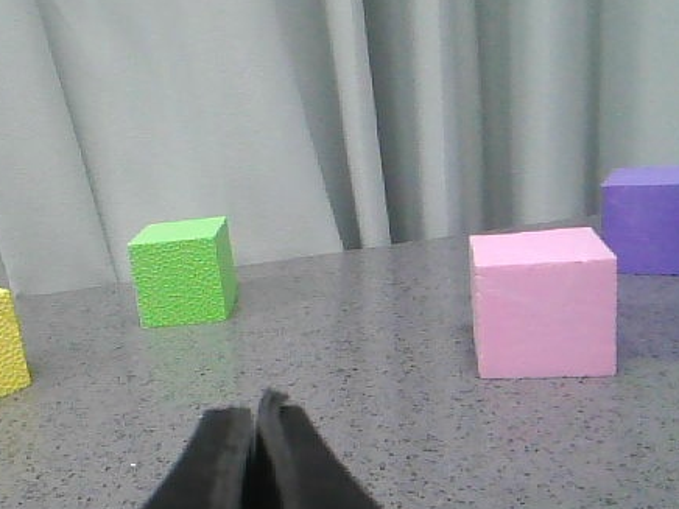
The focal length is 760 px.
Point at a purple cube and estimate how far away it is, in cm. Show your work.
Pixel: (657, 206)
Edges: (656, 167), (656, 273)
Apparent size = 273 - 167 = 106 px
True size ~ 7.1 cm
Depth = focal length * true size / apparent size = 760 * 7.1 / 106 = 50.9 cm
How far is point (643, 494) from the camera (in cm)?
27.8
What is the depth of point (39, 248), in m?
0.628
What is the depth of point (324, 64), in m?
0.632
